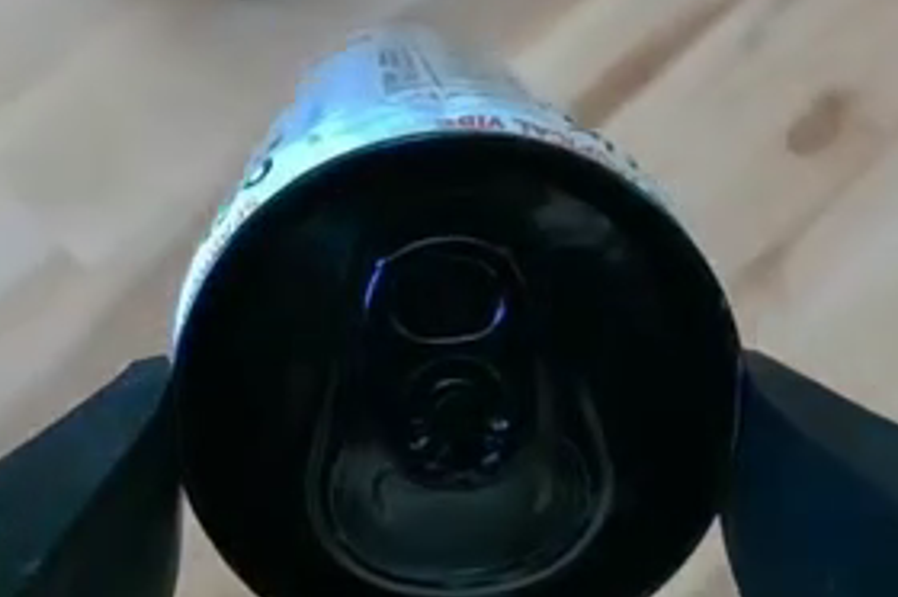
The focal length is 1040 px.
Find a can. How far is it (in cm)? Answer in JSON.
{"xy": [457, 380], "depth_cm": 10.0}
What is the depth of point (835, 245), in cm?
45.3
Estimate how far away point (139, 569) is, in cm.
8.9
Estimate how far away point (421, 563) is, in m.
0.102
